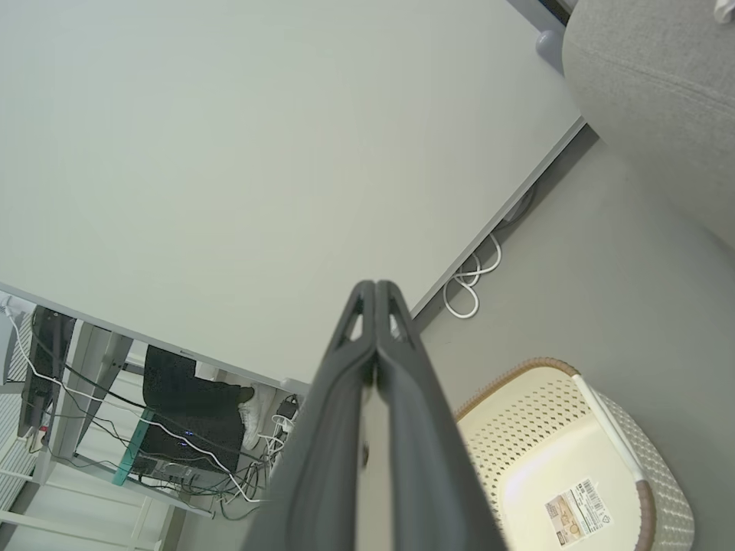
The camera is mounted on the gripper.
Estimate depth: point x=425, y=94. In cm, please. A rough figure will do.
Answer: about 63cm
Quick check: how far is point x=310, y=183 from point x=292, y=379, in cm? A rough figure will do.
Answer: about 56cm
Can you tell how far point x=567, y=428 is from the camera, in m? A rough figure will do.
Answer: about 0.51m
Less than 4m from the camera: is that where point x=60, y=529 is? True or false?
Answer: true
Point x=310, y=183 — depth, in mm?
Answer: about 707mm
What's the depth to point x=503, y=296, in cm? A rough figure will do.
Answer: about 77cm
